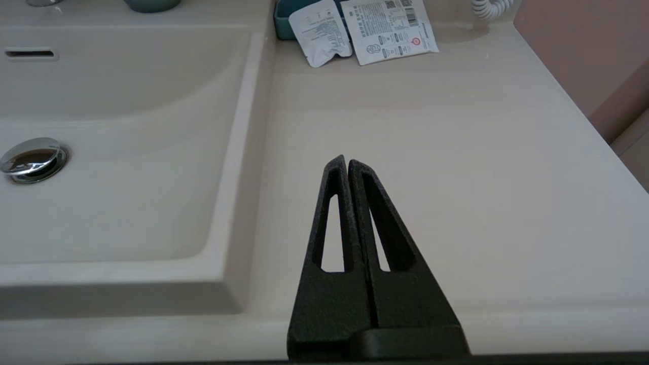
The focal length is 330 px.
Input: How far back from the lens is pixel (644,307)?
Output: ~0.248 m.
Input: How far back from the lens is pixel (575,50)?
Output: ~0.596 m.
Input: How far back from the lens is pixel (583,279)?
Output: ~0.263 m.
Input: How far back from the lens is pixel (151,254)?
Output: ~0.319 m.
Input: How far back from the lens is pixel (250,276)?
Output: ~0.266 m.
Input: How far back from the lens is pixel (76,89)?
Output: ~0.432 m.
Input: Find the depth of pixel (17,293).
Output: ~0.218 m.
